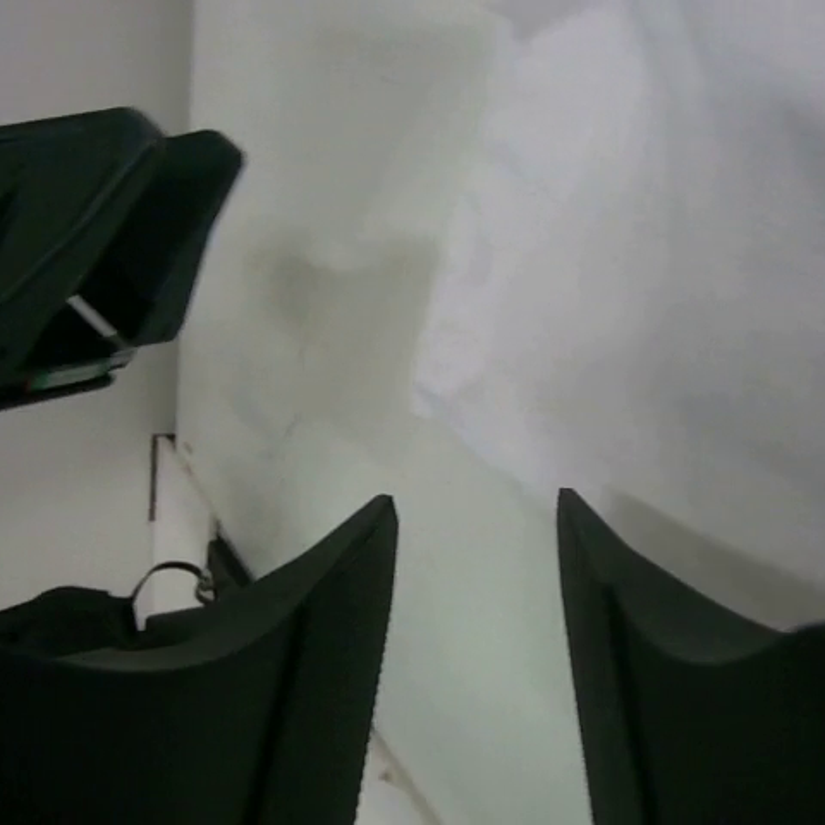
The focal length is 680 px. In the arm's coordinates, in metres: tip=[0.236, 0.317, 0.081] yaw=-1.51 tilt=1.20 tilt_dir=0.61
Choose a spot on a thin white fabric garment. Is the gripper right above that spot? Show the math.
Thin white fabric garment: pixel (738, 305)
Where the gripper would land: (675, 490)
Offset right in the picture ≈ 0.023 m
Offset up in the picture ≈ 0.049 m
Picture right, in the arm's axes = (cos(yaw), sin(yaw)) = (cos(-1.51), sin(-1.51)) = (0.061, -0.998)
Picture up, in the arm's axes = (-sin(yaw), cos(yaw)) = (0.998, 0.061)
Move = offset right × picture right + offset up × picture up = 0.023 × (0.061, -0.998) + 0.049 × (0.998, 0.061) = (0.050, -0.020) m
Goal = tip + move = (0.236, 0.317) + (0.050, -0.020) = (0.286, 0.297) m
Distance to move = √(0.050² + (-0.020)²) = 0.054 m
Lined up (within 0.02 m)? 0.054 ≥ 0.02, so no
